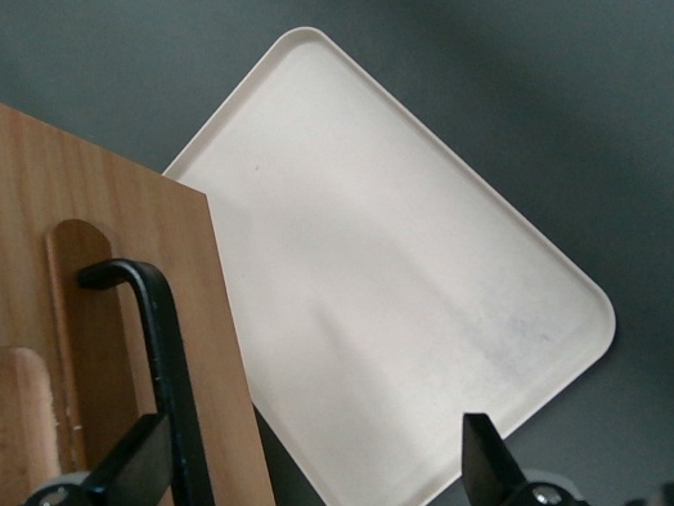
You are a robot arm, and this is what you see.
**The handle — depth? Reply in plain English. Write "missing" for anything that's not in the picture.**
The camera is separated from the handle by 164 mm.

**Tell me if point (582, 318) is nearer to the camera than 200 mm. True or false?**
false

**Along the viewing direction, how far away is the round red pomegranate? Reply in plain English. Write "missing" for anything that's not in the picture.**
missing

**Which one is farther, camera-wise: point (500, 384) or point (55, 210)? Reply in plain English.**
Between point (55, 210) and point (500, 384), the one that lies farther from the camera is point (500, 384).

